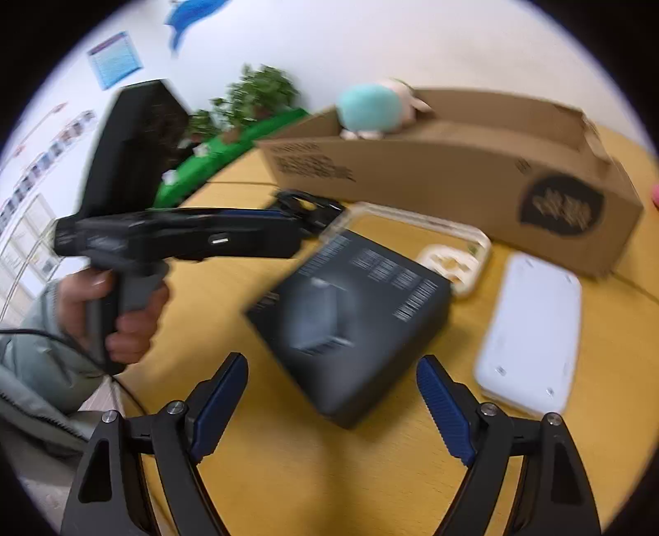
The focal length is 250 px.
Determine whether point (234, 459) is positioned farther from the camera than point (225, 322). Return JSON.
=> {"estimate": false}
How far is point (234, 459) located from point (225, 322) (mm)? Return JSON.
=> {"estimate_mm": 133}
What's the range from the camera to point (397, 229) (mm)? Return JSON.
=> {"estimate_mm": 240}
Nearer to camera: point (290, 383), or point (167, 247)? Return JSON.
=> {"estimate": "point (167, 247)"}
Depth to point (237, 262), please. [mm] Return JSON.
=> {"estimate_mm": 294}
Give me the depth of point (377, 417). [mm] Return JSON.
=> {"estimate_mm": 138}
